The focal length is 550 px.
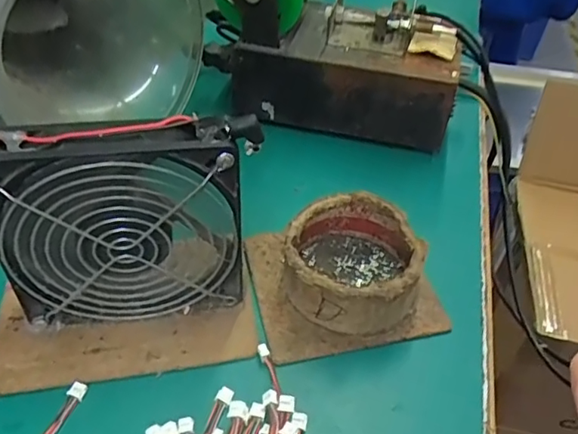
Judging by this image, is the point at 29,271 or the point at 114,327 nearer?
the point at 29,271

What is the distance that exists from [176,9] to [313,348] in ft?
0.861

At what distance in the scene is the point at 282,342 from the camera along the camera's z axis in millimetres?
317

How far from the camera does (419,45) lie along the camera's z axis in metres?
0.439

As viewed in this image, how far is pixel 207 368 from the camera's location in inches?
11.99

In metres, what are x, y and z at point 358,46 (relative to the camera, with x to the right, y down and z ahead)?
(0.056, -0.138, 0.443)

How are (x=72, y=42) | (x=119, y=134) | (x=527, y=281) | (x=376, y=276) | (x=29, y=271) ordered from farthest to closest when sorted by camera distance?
(x=527, y=281), (x=72, y=42), (x=376, y=276), (x=29, y=271), (x=119, y=134)

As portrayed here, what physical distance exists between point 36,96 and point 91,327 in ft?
0.591

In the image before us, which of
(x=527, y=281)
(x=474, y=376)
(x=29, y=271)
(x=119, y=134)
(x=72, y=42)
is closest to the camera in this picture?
(x=119, y=134)

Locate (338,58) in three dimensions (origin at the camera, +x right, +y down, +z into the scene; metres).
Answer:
(0.038, -0.123, 0.425)

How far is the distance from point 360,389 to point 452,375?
5.6 cm

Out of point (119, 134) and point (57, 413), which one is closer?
point (119, 134)

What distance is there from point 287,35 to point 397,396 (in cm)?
28.3

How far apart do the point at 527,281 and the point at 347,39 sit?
0.468m

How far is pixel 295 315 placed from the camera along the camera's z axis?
328mm

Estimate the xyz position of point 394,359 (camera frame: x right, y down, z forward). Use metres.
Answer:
(0.061, 0.082, 0.315)

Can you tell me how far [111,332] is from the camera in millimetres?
318

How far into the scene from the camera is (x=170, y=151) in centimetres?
24.9

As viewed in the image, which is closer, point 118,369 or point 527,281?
point 118,369

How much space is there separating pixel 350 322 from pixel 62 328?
0.165 m

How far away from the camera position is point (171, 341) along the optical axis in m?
0.315

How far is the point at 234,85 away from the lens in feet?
1.528

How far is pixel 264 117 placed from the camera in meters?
0.474
